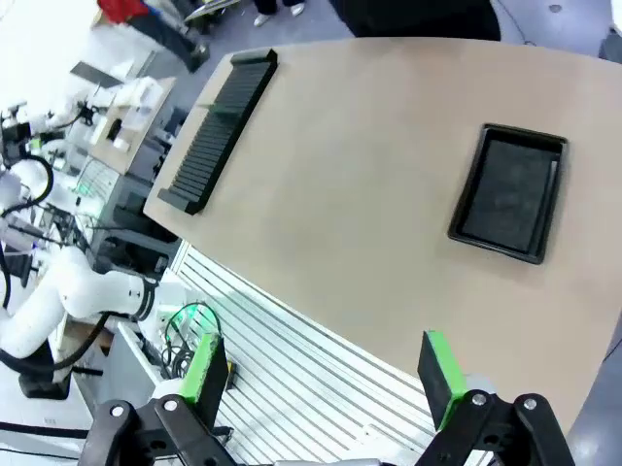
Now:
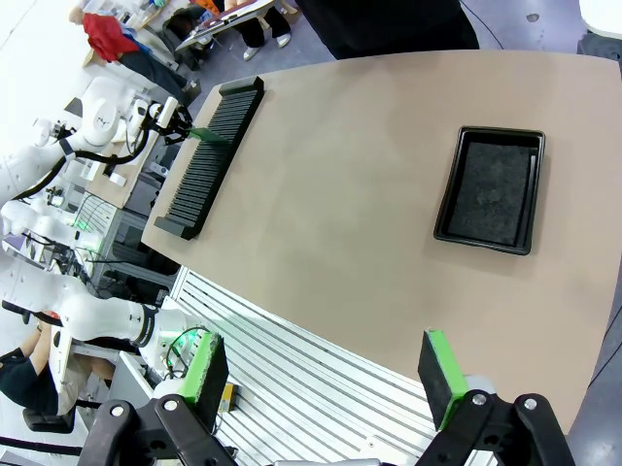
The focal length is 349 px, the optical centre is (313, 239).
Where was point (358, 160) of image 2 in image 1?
[372, 146]
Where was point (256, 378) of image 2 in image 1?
[254, 358]
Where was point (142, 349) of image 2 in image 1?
[141, 322]
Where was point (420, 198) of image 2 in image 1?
[435, 193]
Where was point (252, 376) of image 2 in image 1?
[251, 355]
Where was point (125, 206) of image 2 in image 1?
[128, 171]
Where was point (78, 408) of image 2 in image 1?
[73, 374]
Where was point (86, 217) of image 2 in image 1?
[87, 182]
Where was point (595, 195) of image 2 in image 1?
[612, 210]
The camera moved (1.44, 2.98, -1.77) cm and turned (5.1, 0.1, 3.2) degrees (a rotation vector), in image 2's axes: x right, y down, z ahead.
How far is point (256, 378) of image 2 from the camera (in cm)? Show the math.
Match in image 1: (254, 358)
Lens distortion: too large to triangulate
Depth by eye ≈ 80.3 cm
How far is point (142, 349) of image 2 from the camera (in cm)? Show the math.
Match in image 1: (141, 322)
Lens distortion: too large to triangulate
Depth by eye ≈ 92.3 cm
